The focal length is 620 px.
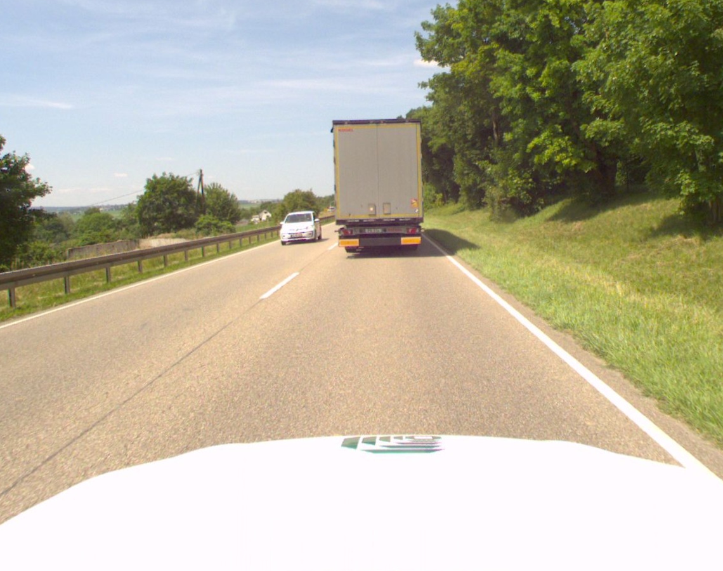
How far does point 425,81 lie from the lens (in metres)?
39.6

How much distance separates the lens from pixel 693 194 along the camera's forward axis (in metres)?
16.1

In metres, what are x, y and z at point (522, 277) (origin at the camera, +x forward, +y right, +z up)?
(11.15, 2.95, 0.17)

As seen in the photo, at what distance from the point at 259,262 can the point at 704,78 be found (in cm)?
1308

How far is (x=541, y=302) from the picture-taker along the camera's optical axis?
345 inches

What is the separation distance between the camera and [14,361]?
7.12 m

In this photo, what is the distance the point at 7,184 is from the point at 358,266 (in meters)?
17.9

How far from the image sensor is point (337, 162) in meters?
16.7

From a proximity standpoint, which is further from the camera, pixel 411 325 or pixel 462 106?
pixel 462 106

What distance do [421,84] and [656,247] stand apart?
26.9 metres

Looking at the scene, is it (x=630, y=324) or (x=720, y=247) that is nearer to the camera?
(x=630, y=324)

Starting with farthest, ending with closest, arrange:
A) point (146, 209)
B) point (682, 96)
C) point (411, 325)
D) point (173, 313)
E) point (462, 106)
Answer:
1. point (146, 209)
2. point (462, 106)
3. point (682, 96)
4. point (173, 313)
5. point (411, 325)

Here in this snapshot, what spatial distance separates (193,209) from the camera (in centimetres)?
7314

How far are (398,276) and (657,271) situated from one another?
5.43 meters

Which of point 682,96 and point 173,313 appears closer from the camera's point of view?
point 173,313

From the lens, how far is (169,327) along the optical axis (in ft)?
27.7

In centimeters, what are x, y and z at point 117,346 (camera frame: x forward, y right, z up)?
(761, -290, -67)

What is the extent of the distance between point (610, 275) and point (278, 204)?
60736mm

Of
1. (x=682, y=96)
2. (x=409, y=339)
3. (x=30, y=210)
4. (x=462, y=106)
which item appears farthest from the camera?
(x=462, y=106)

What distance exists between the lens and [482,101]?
136ft

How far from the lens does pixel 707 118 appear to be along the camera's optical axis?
51.7 ft

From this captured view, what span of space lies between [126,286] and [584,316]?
11.4m

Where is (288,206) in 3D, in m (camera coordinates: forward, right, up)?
(69.29, -8.05, 8.97)
